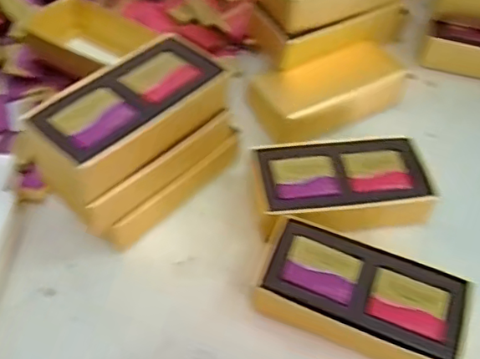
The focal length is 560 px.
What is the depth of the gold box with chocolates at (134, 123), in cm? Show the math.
Edges: (39, 172), (209, 54)
Real span ≈ 12.3 cm
Span in pixels = sqrt((209 - 39)^2 + (172 - 54)^2) = 207 px
Distance = focal length * real span / span in pixels = 560 * 12.3 / 207 = 33.3 cm
